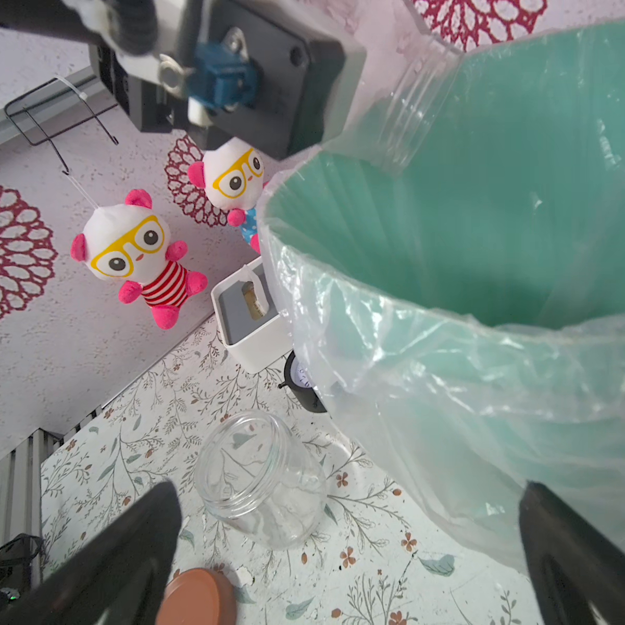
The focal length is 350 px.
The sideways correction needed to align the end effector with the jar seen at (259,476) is 7.2 cm to the left.
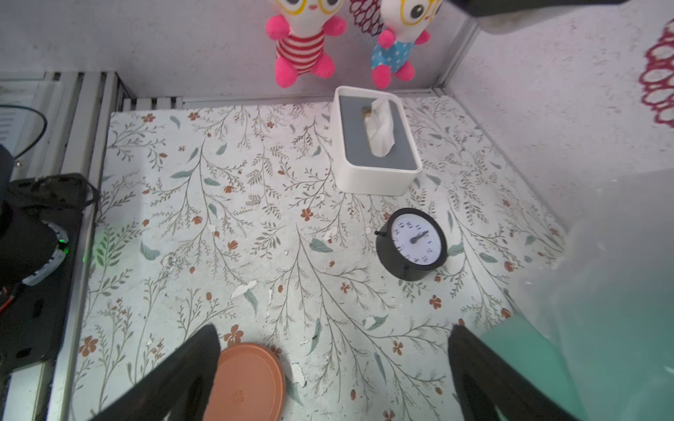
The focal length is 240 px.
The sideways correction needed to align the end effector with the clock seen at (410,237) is 10.3 cm to the right.
